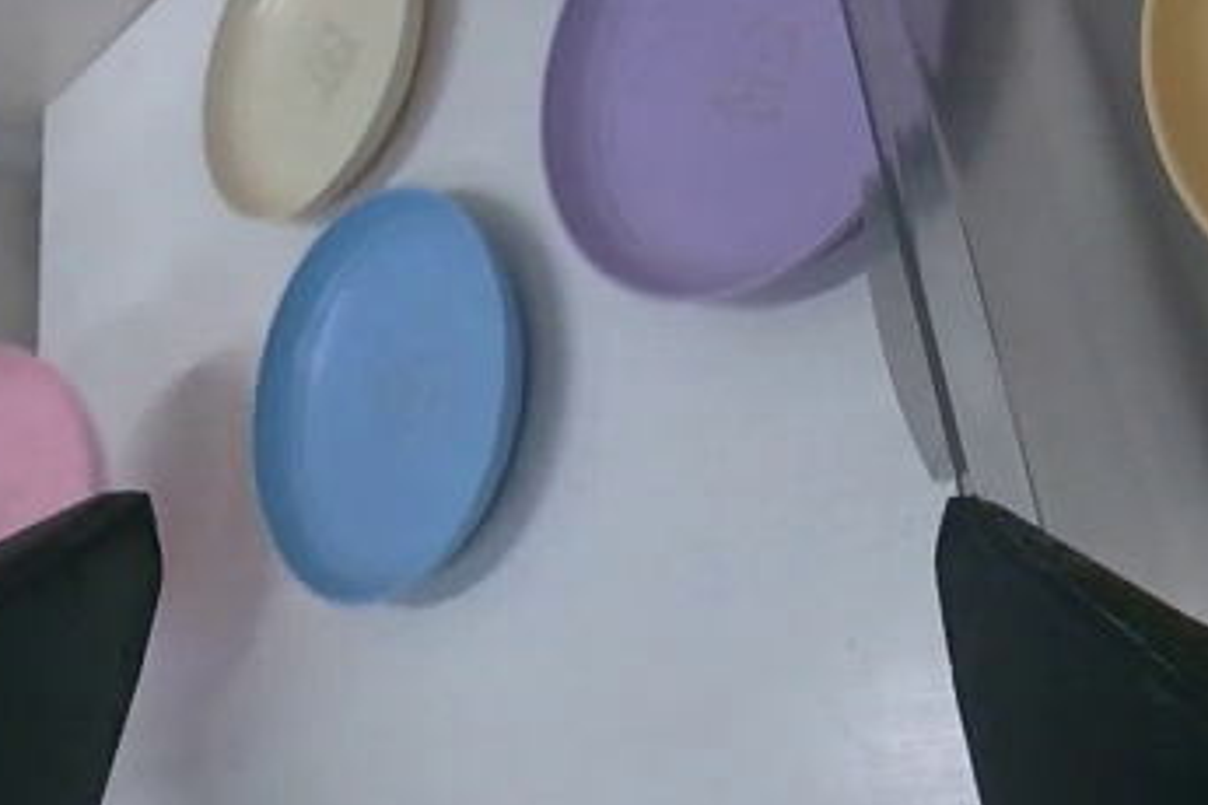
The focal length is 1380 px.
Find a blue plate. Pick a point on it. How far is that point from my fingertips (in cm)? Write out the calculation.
Where the fingertips would meet: at (540, 523), depth ≈ 14.9 cm
Blue plate: at (390, 393), depth ≈ 67.1 cm
Forward = object depth - fingertip depth = 67.1 - 14.9 = 52.2 cm
Right of the fingertips ≈ -9.4 cm
Down from the fingertips ≈ 0.4 cm
Total distance = sqrt(forward^2 + right^2 + down^2) = sqrt(52.2^2 + (-9.4)^2 + 0.4^2) = 53.0 cm
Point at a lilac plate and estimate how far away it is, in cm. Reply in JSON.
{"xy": [709, 145], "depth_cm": 55.1}
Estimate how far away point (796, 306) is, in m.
0.508
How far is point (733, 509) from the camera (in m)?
0.512
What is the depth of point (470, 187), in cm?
65.6
